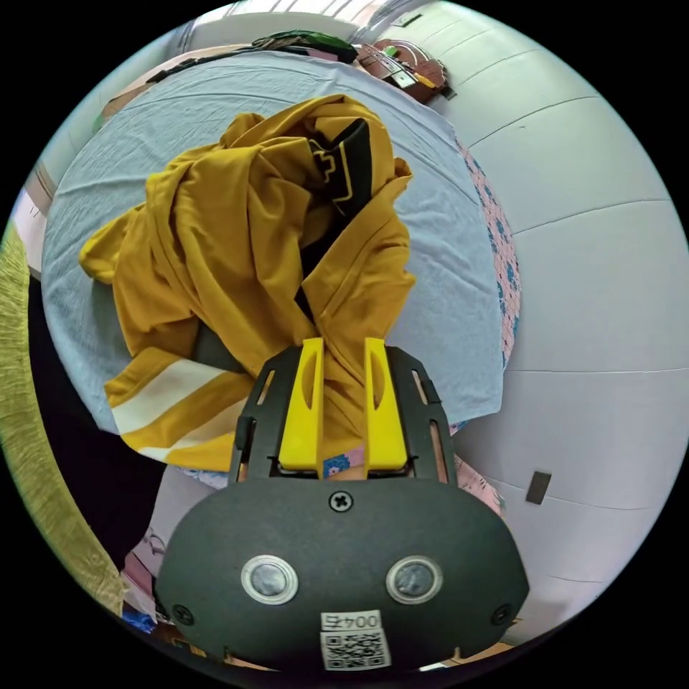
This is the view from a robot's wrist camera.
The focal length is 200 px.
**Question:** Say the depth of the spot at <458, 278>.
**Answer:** 34 cm

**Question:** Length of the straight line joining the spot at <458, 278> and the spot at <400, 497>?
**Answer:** 41 cm

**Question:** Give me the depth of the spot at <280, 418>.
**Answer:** 7 cm

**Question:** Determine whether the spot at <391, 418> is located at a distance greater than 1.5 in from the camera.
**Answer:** yep

